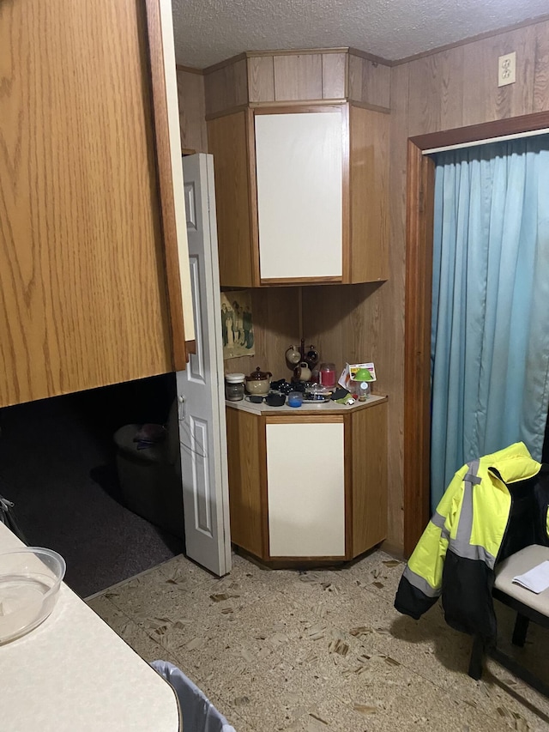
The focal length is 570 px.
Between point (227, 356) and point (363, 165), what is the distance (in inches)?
48.4

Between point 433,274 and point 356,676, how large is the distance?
1866 mm

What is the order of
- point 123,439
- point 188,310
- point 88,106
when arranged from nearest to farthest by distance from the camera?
point 88,106 < point 188,310 < point 123,439

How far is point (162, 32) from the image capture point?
0.58 metres

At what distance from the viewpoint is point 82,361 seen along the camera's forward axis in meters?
0.58

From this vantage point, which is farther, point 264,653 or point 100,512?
point 100,512

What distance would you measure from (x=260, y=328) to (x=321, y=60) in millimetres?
1407

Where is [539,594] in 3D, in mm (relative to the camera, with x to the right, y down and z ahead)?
(947, 814, 2023)

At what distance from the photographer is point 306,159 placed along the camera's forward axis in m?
2.69

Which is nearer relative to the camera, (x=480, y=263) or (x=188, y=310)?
(x=188, y=310)

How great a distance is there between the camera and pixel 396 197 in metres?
2.81

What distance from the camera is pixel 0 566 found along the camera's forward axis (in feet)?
4.20

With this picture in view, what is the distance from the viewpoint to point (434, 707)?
213cm

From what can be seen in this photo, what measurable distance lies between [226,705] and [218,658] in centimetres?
26

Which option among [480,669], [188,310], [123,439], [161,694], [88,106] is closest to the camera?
[88,106]

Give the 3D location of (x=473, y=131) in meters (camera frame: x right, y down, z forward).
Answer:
(0.86, -1.01, 2.46)

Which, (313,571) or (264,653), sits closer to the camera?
(264,653)

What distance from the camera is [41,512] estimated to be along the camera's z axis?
3.82 meters

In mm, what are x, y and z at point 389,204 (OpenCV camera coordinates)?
(578, -808, 2844)

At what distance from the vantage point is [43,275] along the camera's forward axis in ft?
1.76

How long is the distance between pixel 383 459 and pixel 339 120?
1718 mm

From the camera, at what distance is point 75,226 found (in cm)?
55

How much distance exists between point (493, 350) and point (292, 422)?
40.0 inches
